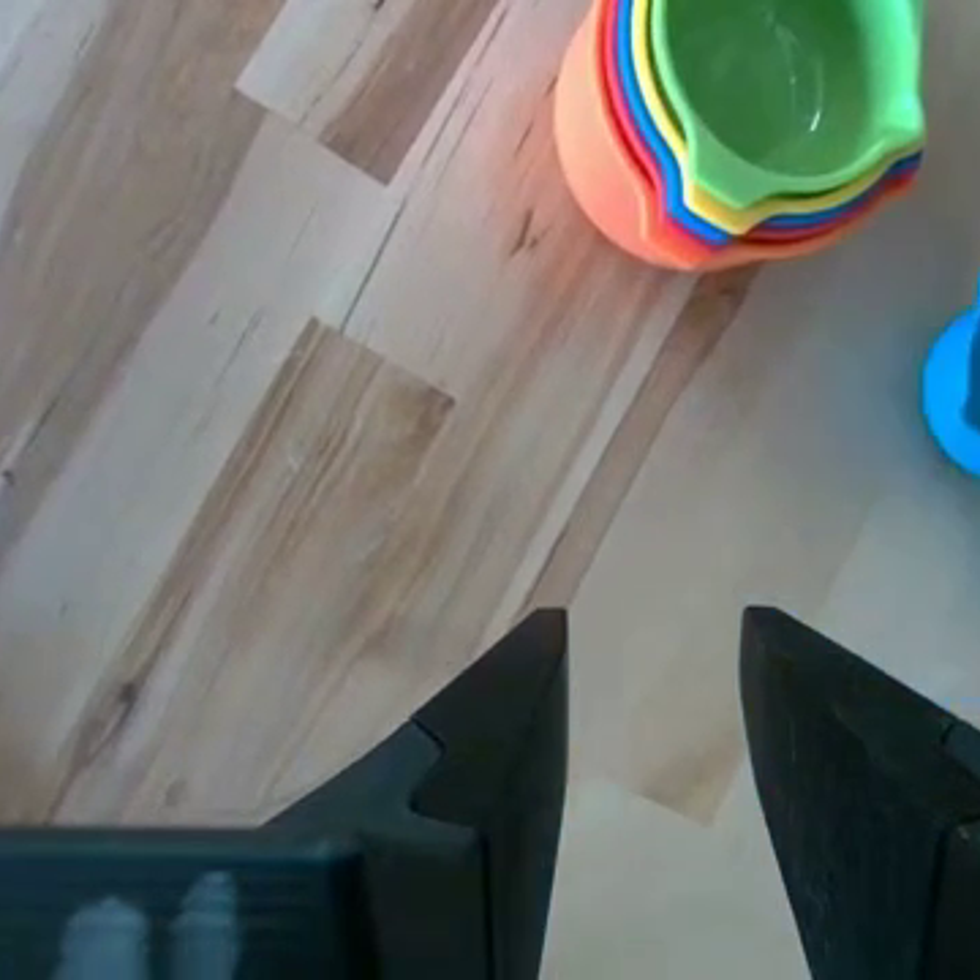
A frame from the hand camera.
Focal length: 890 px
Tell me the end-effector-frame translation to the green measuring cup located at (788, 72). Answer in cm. It's 4.0 centimeters to the right, 8.1 centimeters up and 14.8 centimeters forward.
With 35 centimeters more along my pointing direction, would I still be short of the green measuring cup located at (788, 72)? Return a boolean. false
